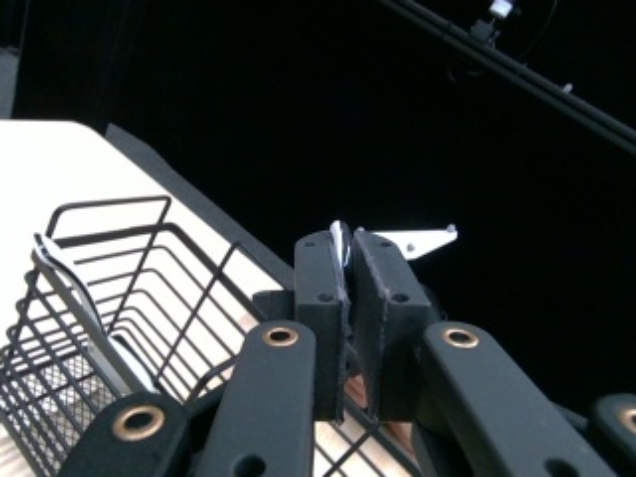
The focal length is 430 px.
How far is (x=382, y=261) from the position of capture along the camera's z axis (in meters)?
0.094

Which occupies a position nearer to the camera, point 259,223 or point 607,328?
point 607,328

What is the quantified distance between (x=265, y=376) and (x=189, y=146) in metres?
1.593

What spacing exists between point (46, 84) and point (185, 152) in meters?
0.482

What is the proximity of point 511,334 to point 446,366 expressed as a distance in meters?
1.268

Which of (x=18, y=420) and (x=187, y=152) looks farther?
(x=187, y=152)

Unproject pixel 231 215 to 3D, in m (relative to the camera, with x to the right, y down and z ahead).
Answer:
(-0.310, -0.082, 1.534)

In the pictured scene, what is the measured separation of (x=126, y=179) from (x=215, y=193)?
1.059 metres

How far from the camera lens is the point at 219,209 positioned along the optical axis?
61.99 inches

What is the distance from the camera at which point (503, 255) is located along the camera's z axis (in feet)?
3.805

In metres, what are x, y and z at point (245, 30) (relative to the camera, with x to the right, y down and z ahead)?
(-0.228, -0.649, 1.337)

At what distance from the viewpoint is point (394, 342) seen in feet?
0.259

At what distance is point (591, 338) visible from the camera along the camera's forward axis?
1116 millimetres

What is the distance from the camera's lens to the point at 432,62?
1.122 m

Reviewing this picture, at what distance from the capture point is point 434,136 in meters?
1.165

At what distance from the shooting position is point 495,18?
101.2 centimetres

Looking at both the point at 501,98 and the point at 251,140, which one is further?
the point at 251,140
